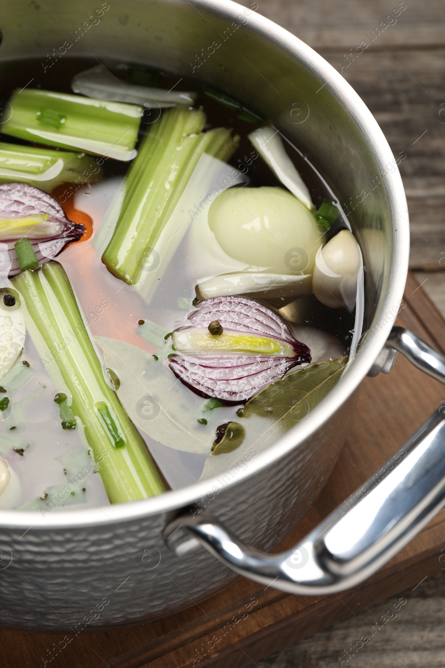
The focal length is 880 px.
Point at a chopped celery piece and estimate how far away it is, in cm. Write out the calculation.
Pixel: (87, 385)
Endpoints: (32, 271), (141, 498)
Apparent span = √((141 - 32)² + (498 - 271)²) = 252 px
True span ≈ 10.6 cm
Depth = focal length · true span / apparent span = 880 · 10.6 / 252 = 37.0 cm
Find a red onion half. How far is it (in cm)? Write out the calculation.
Pixel: (234, 362)
Endpoints: (170, 358), (303, 343)
Apparent span = √((303 - 170)² + (358 - 343)²) = 134 px
True span ≈ 5.8 cm
Depth = focal length · true span / apparent span = 880 · 5.8 / 134 = 38.1 cm
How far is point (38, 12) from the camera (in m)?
0.431
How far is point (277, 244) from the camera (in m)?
0.404
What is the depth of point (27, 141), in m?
0.438
